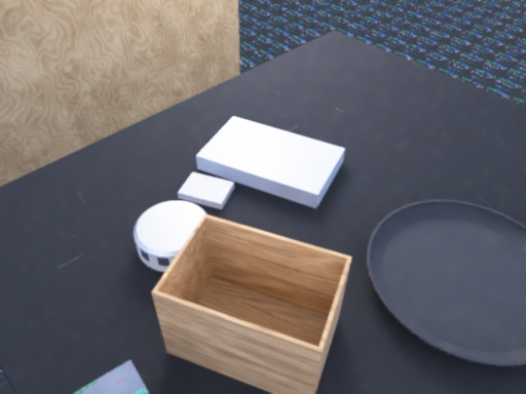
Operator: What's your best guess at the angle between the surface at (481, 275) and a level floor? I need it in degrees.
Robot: 0°
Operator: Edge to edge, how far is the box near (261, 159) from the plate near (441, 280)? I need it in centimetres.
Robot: 7.9cm
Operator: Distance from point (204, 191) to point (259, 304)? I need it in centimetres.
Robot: 17.8cm
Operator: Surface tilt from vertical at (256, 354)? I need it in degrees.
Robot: 0°
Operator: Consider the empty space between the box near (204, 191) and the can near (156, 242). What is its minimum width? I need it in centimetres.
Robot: 2.9cm
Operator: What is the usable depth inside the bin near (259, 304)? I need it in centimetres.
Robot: 9.5cm
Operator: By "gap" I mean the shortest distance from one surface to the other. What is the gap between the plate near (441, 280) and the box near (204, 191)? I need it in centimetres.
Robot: 18.4cm
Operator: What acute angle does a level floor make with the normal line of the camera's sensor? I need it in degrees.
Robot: 43°
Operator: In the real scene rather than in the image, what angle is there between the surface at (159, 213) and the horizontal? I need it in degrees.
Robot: 0°
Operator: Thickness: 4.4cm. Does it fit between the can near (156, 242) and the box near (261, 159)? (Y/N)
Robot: Y
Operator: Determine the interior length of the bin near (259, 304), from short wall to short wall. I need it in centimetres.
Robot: 13.7cm
